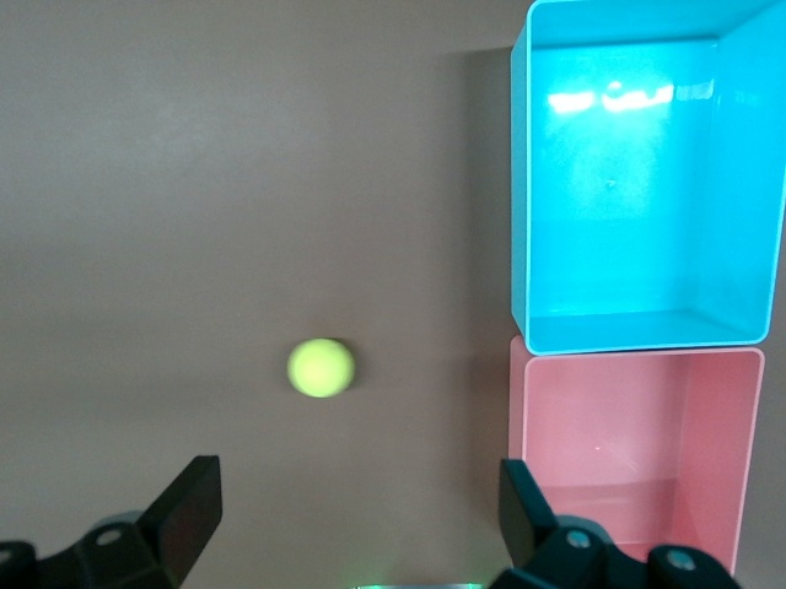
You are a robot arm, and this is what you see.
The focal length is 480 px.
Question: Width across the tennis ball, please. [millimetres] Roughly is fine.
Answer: Around 80 mm across.

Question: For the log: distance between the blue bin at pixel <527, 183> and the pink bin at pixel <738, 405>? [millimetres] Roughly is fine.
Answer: The distance is about 337 mm.

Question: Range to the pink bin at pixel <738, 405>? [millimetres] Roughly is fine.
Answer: About 503 mm.

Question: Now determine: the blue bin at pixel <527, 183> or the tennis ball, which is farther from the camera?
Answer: Probably the tennis ball.

